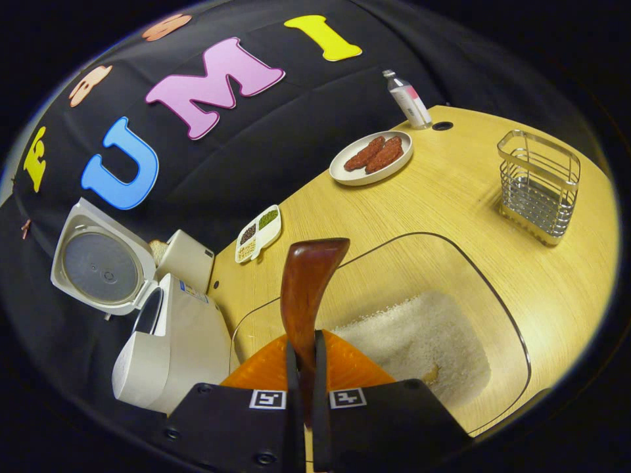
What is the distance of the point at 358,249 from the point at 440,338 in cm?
18.5

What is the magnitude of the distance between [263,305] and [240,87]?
0.632m

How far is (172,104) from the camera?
38.4 centimetres

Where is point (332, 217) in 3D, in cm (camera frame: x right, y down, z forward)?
(3.3, -4.1, 39.3)

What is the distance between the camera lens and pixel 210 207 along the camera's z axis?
24.74 inches

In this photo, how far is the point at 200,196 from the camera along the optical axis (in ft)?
1.954

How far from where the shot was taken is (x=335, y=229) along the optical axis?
0.364 meters

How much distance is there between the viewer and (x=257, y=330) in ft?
1.019

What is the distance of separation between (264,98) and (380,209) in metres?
0.486

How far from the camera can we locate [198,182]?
56.7cm

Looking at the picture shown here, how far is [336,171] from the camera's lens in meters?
0.467

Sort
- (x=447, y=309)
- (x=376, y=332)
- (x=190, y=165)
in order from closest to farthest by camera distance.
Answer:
(x=447, y=309) < (x=376, y=332) < (x=190, y=165)

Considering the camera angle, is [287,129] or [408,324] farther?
[287,129]

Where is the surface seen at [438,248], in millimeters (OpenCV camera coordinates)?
(147, 16, 220)

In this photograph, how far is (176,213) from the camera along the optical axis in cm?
60.1

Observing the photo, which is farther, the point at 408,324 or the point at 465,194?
the point at 465,194

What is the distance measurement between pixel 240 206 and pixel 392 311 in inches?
23.52

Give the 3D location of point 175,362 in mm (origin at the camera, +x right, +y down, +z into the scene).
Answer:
(-155, 161, 153)

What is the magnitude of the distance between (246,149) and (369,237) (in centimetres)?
47.3

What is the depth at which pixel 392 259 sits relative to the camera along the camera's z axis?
254 millimetres

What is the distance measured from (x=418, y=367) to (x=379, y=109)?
73.5 centimetres

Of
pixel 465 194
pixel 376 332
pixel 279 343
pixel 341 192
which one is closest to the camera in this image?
pixel 279 343

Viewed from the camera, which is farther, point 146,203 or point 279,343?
point 146,203
